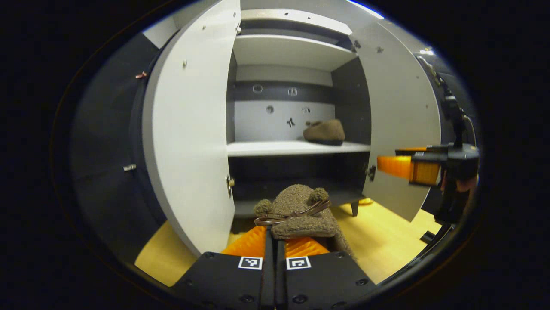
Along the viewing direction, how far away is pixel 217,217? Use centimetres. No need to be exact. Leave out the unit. 22
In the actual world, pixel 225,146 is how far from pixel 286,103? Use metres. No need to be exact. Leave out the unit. 0.41
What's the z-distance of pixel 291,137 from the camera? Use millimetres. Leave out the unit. 638
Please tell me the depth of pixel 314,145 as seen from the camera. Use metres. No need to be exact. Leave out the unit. 0.42
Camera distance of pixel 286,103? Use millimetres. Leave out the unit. 593
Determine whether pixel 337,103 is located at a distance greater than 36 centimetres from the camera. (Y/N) Y
